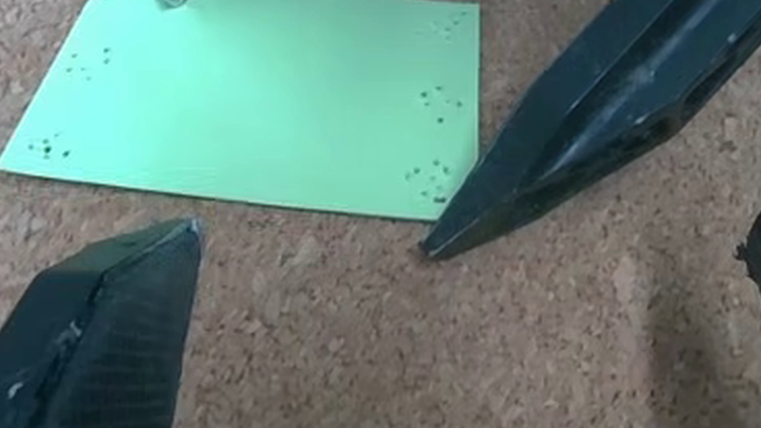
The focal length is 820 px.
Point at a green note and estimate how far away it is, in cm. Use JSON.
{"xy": [259, 94], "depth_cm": 14.2}
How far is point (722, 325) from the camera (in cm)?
12.1
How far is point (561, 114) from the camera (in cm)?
11.3
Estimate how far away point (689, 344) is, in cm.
11.9
